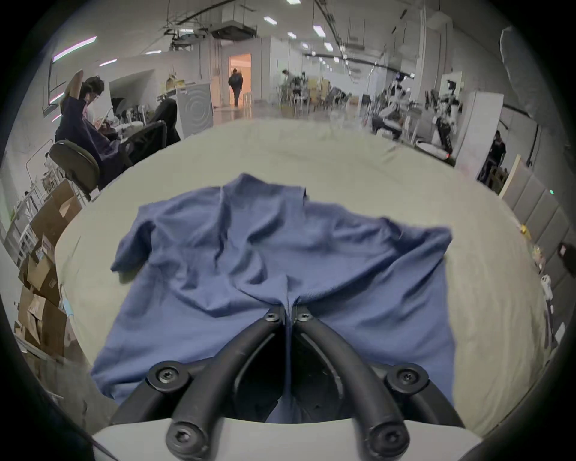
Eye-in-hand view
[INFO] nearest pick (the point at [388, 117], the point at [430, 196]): point at [430, 196]
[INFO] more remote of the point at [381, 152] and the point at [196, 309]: point at [381, 152]
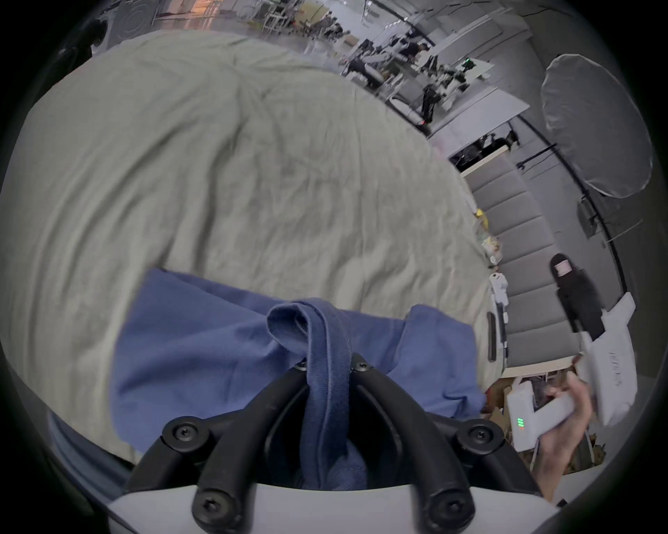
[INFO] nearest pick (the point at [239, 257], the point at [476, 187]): point at [239, 257]
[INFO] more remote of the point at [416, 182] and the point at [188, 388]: point at [416, 182]
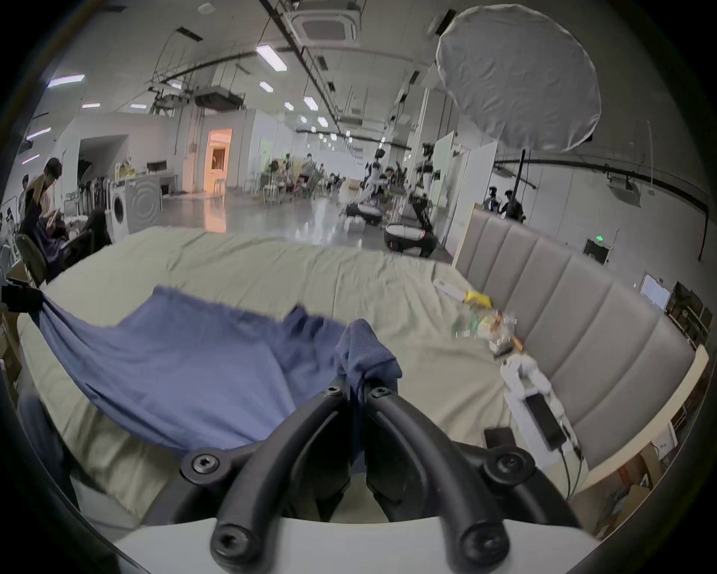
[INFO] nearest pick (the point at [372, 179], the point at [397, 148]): point at [372, 179]
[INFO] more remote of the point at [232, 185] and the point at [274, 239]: point at [232, 185]
